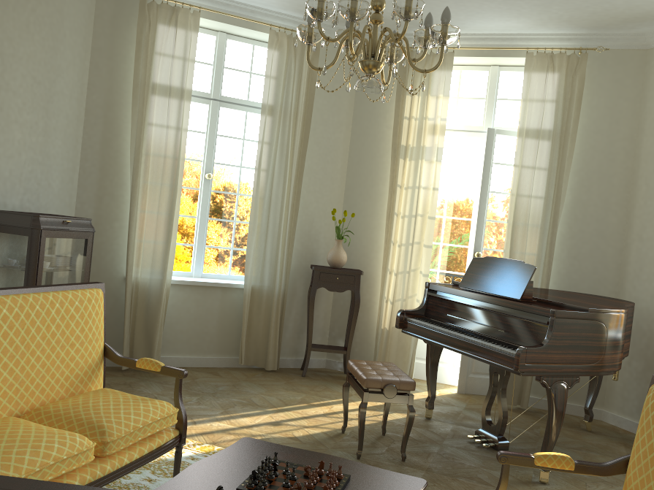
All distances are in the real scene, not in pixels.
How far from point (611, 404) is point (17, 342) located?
17.1ft

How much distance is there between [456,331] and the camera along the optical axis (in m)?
4.89

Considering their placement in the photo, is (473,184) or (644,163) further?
(473,184)

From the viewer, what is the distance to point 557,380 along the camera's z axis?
166 inches

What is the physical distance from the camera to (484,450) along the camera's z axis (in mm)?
4832

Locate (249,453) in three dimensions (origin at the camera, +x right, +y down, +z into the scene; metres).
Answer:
(-0.34, 0.92, 2.87)

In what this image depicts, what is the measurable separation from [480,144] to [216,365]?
3561 millimetres

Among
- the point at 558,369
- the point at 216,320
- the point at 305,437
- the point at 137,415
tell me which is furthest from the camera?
the point at 216,320

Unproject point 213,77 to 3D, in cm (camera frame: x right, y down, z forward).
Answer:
(-117, -172, 663)

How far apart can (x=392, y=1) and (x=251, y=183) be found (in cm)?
233

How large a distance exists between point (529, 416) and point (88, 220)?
4257 mm

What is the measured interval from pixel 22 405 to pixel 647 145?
18.0 ft

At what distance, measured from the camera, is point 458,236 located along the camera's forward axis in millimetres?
6898

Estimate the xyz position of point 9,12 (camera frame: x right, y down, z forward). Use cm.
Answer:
(-244, -179, 498)

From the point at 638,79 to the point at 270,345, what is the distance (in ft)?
14.2

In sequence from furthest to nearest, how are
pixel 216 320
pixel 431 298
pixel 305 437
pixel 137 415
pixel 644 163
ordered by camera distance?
1. pixel 216 320
2. pixel 644 163
3. pixel 431 298
4. pixel 305 437
5. pixel 137 415

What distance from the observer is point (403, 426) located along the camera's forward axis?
5.22 meters

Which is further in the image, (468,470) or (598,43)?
(598,43)

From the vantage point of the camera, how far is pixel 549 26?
19.7ft

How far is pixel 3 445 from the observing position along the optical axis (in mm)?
2420

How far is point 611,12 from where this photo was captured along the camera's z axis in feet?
18.1

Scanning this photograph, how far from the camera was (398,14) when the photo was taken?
2.60 meters

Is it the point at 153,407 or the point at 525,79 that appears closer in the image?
the point at 153,407
